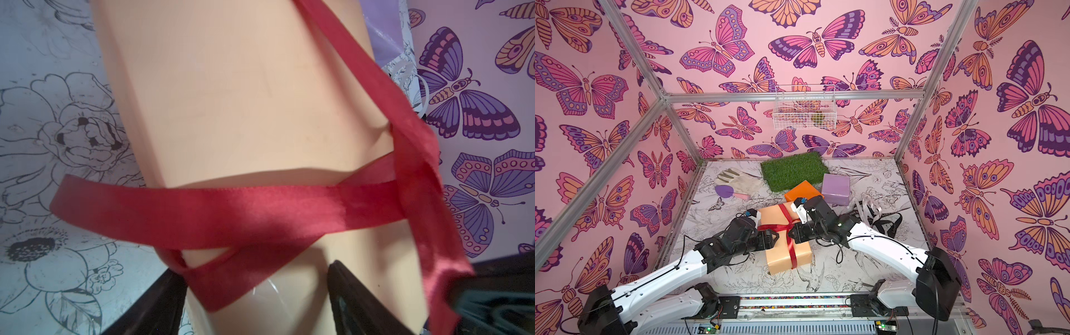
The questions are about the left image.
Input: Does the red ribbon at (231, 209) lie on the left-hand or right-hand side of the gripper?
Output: left
